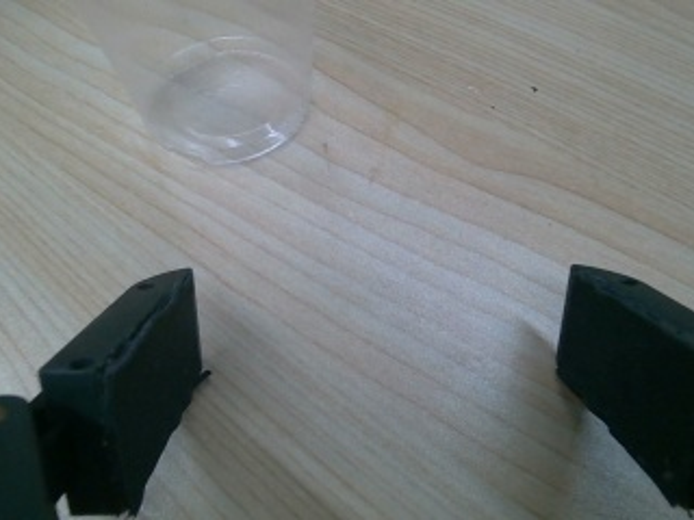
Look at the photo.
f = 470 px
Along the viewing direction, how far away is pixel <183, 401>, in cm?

8.2 cm

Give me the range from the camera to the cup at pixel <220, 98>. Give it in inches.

4.4 in

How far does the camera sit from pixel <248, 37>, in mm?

102 mm

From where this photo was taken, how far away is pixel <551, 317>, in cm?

10.9 cm

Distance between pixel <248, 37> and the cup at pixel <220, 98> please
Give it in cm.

1.7 cm

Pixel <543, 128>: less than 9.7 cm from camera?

no

